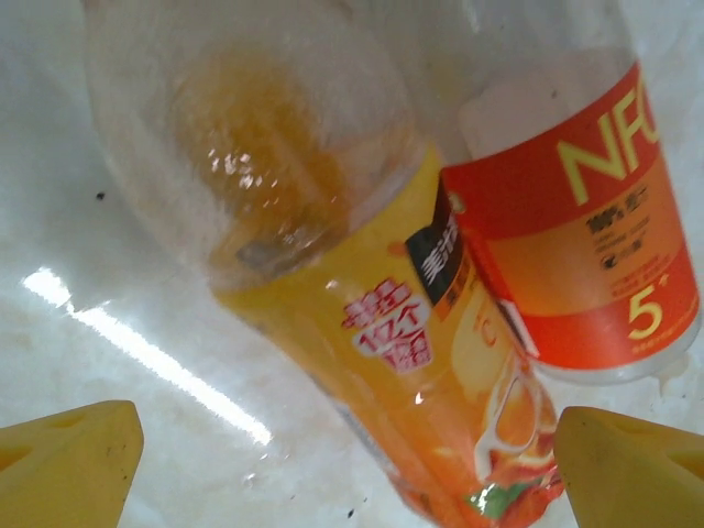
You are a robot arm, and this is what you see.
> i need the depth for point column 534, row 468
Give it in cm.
13 centimeters.
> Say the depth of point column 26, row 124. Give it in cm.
11 centimeters.
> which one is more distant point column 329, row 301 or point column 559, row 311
Point column 559, row 311.
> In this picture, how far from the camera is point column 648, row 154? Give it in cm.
10 centimeters.
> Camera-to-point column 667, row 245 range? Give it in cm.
11 centimeters.
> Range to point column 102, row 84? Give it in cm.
11 centimeters.
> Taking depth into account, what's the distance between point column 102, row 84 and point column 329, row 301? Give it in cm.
8 centimeters.
